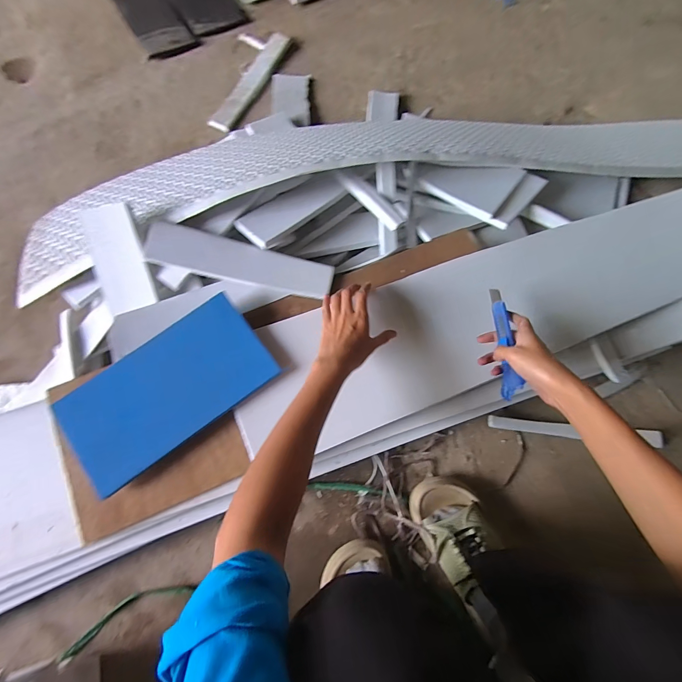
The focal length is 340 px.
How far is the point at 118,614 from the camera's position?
504mm

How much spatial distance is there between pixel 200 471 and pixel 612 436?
0.492m

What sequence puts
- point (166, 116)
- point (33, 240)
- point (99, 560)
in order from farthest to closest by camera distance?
1. point (166, 116)
2. point (33, 240)
3. point (99, 560)

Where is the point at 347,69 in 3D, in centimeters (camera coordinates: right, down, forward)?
(1.5, -62.6, 79.4)

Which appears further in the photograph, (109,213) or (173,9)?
(173,9)

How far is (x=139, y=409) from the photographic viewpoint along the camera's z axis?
48.2 centimetres

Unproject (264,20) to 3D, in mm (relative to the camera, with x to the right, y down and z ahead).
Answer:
(-186, -779, 837)

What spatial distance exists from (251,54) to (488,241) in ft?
2.309

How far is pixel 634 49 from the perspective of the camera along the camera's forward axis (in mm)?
786

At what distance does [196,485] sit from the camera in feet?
1.583

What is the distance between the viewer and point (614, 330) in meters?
0.566

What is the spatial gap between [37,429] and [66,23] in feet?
3.398

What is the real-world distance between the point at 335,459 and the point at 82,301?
20.08 inches

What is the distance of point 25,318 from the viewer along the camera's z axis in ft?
2.101

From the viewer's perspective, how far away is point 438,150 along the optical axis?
564 millimetres

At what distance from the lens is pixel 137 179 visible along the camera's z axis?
0.626 m

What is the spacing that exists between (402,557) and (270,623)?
362 millimetres

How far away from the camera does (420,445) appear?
574 mm

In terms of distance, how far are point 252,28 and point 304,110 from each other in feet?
1.013

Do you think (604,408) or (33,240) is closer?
(604,408)

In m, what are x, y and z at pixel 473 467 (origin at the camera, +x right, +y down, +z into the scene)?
(0.219, 0.208, 0.568)

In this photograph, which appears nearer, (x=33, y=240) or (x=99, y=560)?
(x=99, y=560)

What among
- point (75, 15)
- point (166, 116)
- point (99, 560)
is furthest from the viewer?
point (75, 15)
